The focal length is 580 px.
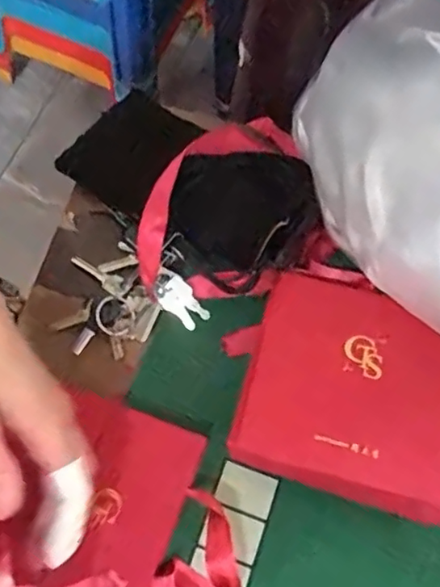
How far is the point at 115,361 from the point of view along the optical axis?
0.439 meters

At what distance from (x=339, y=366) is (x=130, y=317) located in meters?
0.158

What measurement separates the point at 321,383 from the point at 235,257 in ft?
0.395

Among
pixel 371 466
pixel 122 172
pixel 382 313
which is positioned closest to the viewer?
pixel 371 466

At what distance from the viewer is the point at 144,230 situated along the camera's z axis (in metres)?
0.438

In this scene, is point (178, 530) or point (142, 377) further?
point (142, 377)

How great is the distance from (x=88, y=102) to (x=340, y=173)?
2.890 feet

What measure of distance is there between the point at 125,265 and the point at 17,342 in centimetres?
14.8

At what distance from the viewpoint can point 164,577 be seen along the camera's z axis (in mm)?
360

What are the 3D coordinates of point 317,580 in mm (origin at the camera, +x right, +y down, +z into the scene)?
(65, 194, 386)

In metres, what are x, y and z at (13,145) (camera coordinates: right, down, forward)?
(-0.392, -0.277, 1.089)

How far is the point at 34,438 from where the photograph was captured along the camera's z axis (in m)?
0.305

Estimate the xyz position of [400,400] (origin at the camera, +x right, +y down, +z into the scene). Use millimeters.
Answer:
(121, 73, 396)

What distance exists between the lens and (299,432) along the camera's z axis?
0.382 metres

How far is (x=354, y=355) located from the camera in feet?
1.343

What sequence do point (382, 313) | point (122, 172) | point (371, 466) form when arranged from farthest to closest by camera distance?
point (122, 172) → point (382, 313) → point (371, 466)

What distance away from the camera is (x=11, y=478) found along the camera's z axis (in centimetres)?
28.6

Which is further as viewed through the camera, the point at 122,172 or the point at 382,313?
the point at 122,172

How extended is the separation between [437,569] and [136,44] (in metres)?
0.865

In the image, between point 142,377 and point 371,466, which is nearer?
point 371,466

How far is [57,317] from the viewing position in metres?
0.453

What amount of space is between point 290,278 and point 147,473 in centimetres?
17.5

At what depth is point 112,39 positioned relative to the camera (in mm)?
958
